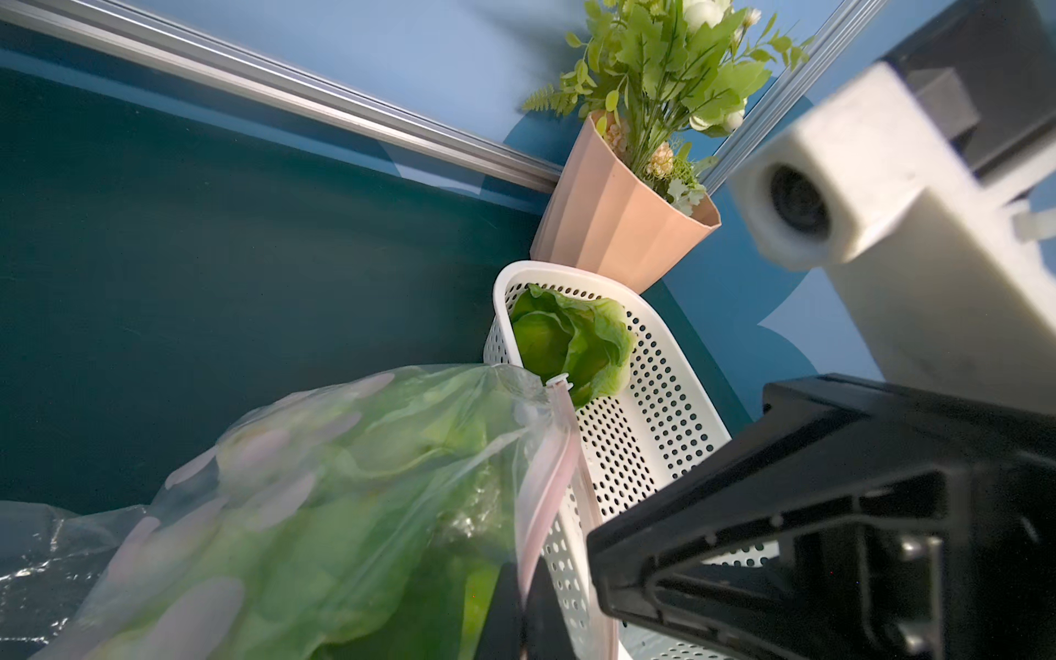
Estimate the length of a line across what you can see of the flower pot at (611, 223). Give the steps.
Real span: about 16.6 cm
Edges: (556, 186), (693, 247)
Span in pixels = sqrt((693 - 556)^2 + (247 - 186)^2) = 150 px
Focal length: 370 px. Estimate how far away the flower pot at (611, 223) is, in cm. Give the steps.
Distance = focal length * real span / span in pixels = 370 * 16.6 / 150 = 40.9 cm
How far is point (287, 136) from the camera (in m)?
0.404
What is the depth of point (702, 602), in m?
0.099
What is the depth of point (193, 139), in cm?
34.8
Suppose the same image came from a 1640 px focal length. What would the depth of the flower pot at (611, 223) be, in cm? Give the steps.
Distance = focal length * real span / span in pixels = 1640 * 16.6 / 150 = 181.5 cm
